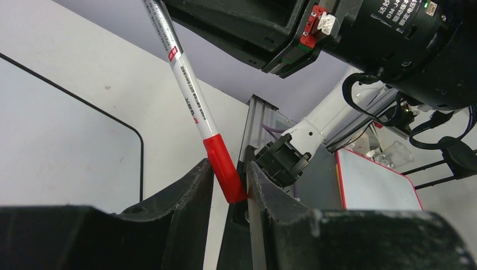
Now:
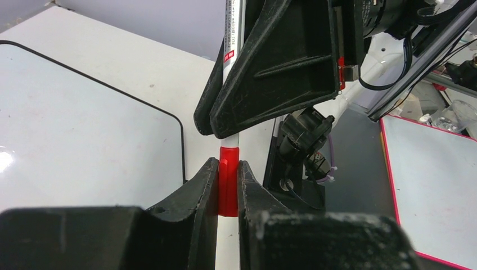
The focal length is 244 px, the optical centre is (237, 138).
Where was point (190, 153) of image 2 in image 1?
[149, 174]
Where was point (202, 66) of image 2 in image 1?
[166, 72]
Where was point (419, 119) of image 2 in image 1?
[366, 154]
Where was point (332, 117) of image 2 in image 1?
[309, 154]
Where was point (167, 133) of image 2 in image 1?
[125, 150]
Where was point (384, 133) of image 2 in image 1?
[339, 164]
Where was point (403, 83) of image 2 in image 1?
[359, 122]
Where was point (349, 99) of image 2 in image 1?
[325, 136]
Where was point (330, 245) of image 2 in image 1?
on the gripper
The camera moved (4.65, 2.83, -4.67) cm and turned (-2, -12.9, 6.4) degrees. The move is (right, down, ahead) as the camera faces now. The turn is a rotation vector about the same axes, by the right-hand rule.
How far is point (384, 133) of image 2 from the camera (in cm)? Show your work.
In image 1: (339, 164)
Lens distortion: small
Corrected for the turn = (339, 164) rotated by (2, 12.9, -6.4) degrees = (413, 142)
Disparity in x = 413 − 384 = 29 px
Pixels from centre = 413 − 237 = 176 px
Depth = (focal length × move right − pixels from centre × move ahead) / disparity = (244 × 4.65 − 176 × (-4.67)) / 29 = (1134.6 − (-821.92)) / 29 = 1956.52 / 29 = 67.5 cm
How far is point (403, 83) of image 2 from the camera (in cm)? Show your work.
In image 1: (359, 122)
Lens distortion: small
Corrected for the turn = (359, 122) rotated by (2, 12.9, -6.4) degrees = (435, 91)
Disparity in x = 435 − 403 = 32 px
Pixels from centre = 435 − 237 = 198 px
Depth = (focal length × move right − pixels from centre × move ahead) / disparity = (244 × 4.65 − 198 × (-4.67)) / 32 = (1134.6 − (-924.66)) / 32 = 2059.26 / 32 = 64.4 cm
